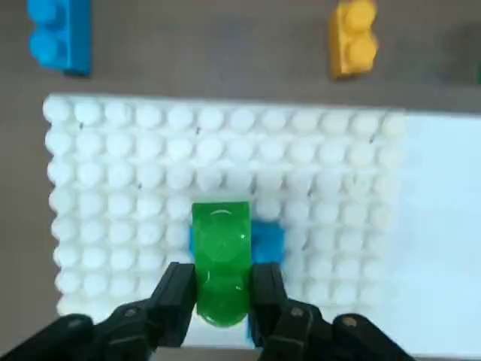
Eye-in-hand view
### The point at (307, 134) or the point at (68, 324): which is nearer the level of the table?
It's the point at (307, 134).

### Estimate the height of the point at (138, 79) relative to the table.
It's 0.0cm up.

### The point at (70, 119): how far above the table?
Its height is 3.2cm.

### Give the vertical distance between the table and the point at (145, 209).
It's 3.2cm up.

